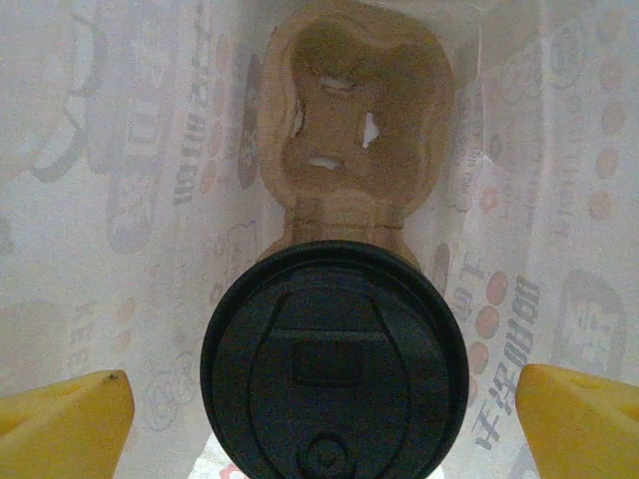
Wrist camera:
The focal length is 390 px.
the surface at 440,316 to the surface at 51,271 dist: 9.3 centimetres
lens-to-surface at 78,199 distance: 9.3 centimetres
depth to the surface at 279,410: 9.4 centimetres
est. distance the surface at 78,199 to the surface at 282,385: 6.6 centimetres
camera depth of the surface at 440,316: 9.7 centimetres
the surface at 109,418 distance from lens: 8.6 centimetres
